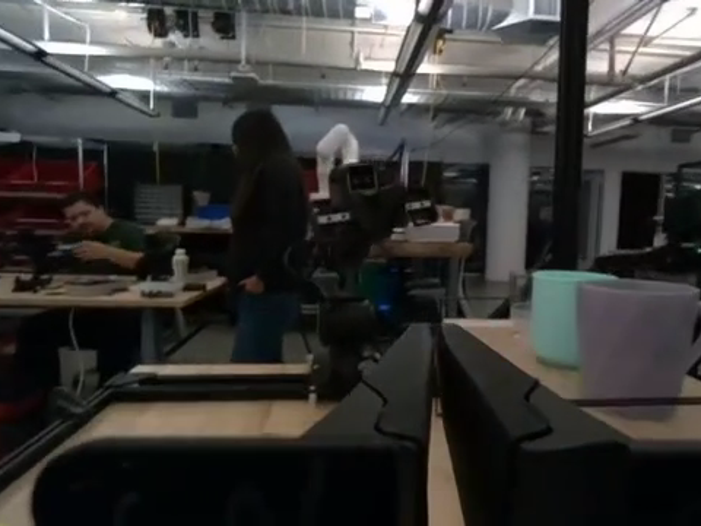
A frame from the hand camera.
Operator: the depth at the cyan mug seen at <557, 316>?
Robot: 45.6 cm
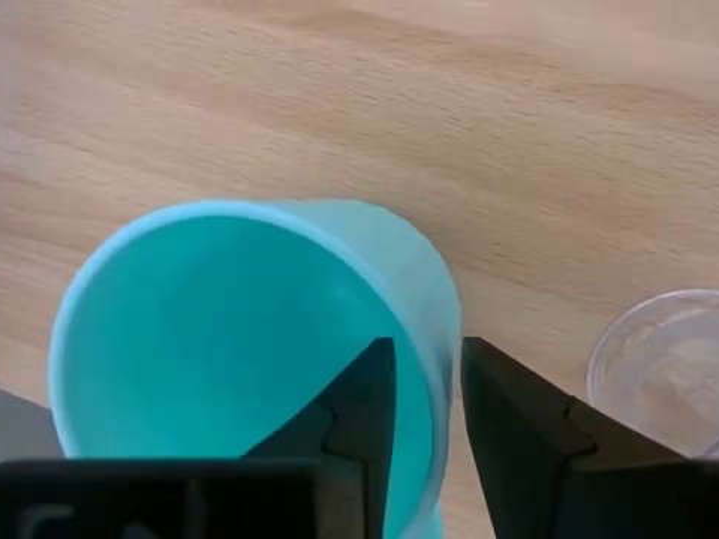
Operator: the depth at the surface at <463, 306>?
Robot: 17.6 cm
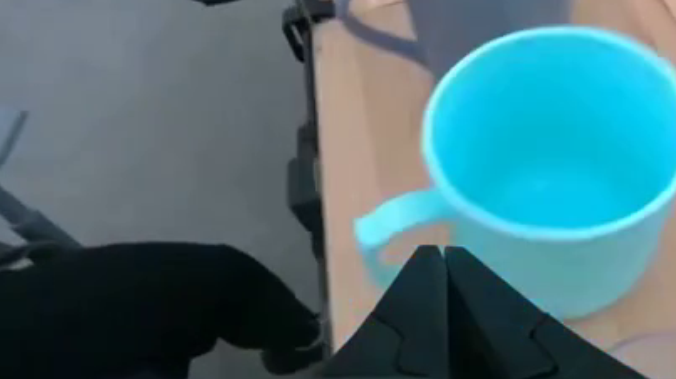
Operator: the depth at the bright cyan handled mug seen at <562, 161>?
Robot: 22.7 cm
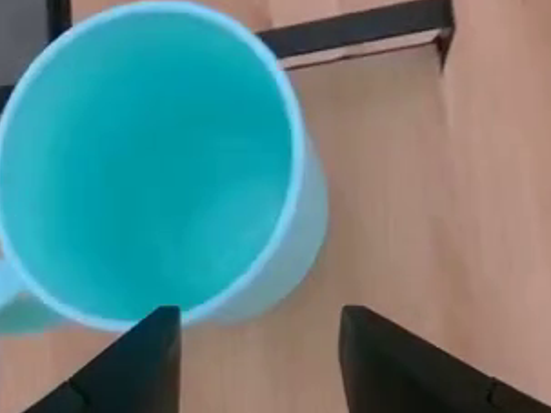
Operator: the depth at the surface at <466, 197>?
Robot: 36.5 cm
